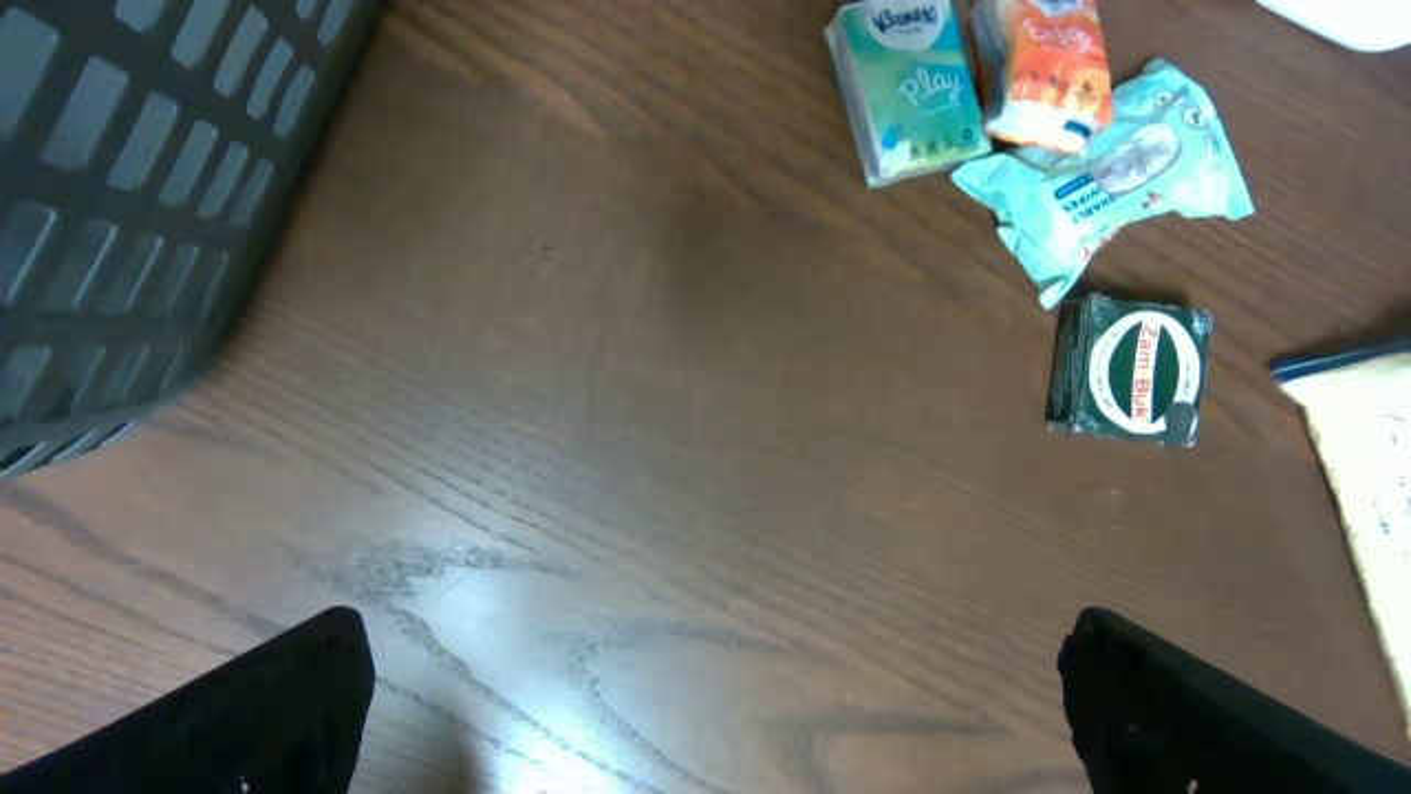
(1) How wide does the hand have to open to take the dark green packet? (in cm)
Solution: 6.6 cm
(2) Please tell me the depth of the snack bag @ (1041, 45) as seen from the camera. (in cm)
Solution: 28.8 cm
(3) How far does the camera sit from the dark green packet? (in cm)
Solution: 32.2 cm
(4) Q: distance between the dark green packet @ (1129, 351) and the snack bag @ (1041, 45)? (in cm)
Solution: 13.8 cm
